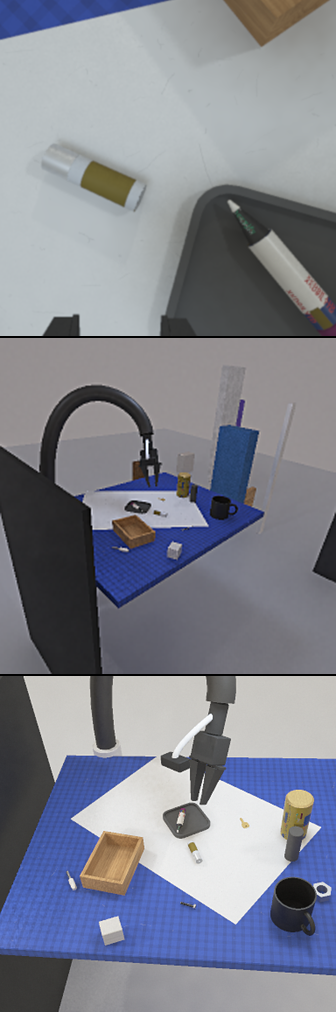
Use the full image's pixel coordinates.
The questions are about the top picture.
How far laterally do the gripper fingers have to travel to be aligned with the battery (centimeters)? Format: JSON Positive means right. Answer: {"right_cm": -1.7}
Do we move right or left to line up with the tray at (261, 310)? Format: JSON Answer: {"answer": "right"}
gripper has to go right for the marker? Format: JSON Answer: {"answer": true}
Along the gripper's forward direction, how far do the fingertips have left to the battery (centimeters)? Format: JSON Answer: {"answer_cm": 11.6}
